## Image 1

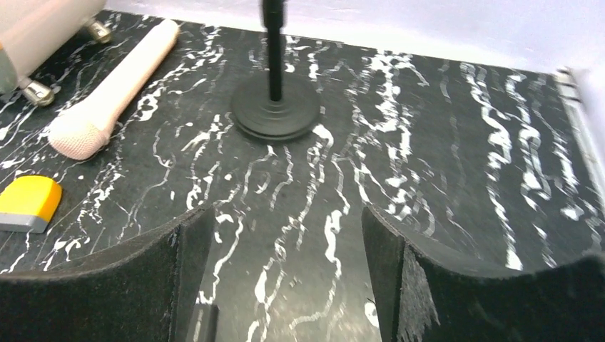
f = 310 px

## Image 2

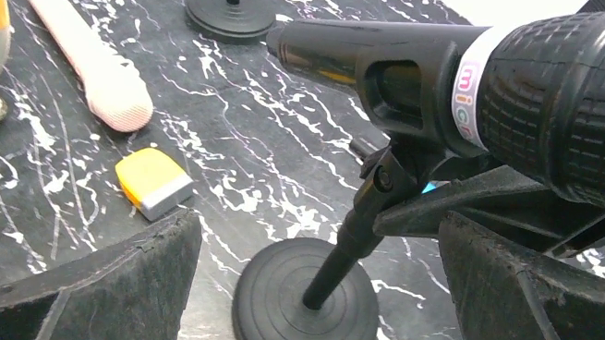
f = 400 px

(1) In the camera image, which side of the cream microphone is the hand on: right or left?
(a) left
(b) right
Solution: b
